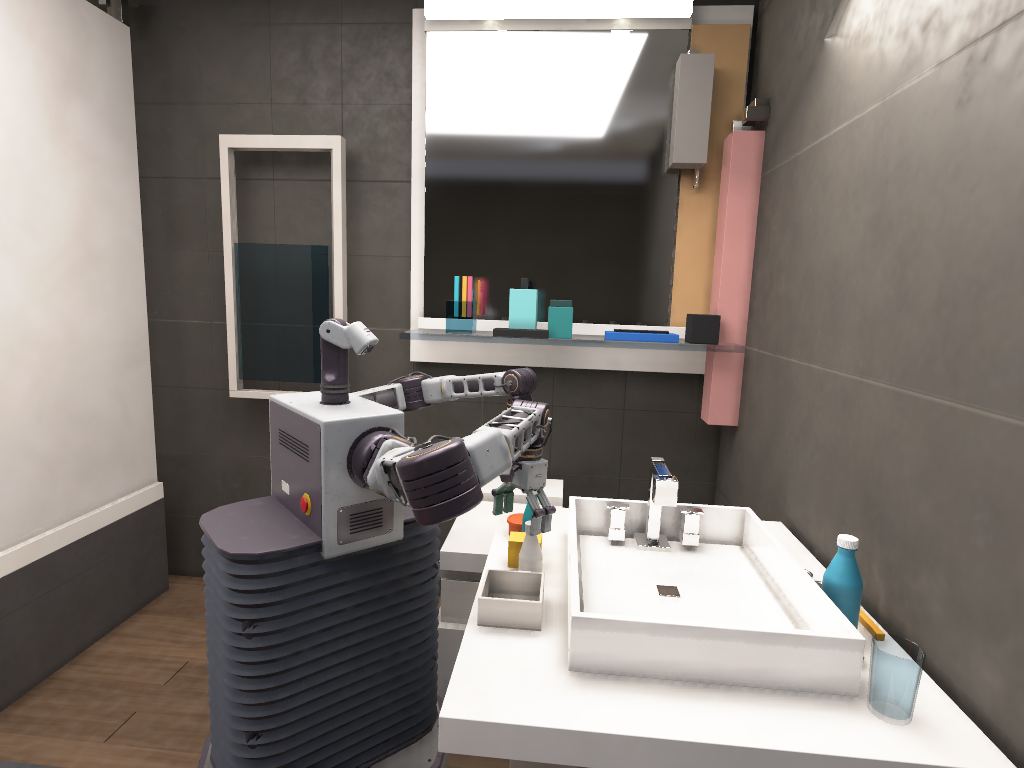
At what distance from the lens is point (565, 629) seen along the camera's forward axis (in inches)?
42.49

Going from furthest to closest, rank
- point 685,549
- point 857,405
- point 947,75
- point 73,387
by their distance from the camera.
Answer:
1. point 73,387
2. point 685,549
3. point 857,405
4. point 947,75

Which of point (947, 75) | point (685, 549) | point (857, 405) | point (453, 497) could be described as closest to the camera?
point (453, 497)

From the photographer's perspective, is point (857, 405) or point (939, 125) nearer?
point (939, 125)

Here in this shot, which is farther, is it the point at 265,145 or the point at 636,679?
the point at 265,145

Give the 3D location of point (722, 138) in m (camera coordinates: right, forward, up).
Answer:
(0.789, 2.163, 0.920)

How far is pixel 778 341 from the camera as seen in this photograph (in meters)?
1.793

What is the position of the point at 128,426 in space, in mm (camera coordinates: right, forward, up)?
(-1555, 2341, -172)

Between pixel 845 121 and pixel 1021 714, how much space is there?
49.93 inches

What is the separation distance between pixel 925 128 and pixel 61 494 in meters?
2.702

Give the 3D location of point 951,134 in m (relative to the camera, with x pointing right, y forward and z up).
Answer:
(0.774, 1.017, 0.440)

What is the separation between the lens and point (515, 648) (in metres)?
1.016

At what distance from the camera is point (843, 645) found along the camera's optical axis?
0.908 meters

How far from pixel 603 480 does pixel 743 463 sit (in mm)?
601

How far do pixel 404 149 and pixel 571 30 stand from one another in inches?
30.55

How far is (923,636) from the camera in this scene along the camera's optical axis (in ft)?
3.378

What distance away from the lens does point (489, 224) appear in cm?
228.1

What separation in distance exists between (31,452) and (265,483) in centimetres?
87.4

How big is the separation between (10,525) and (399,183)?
5.875 feet

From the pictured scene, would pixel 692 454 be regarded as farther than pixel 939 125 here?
Yes

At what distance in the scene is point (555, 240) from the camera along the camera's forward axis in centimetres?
226.7

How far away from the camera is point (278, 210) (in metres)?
2.424

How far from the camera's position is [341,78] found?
7.617 ft
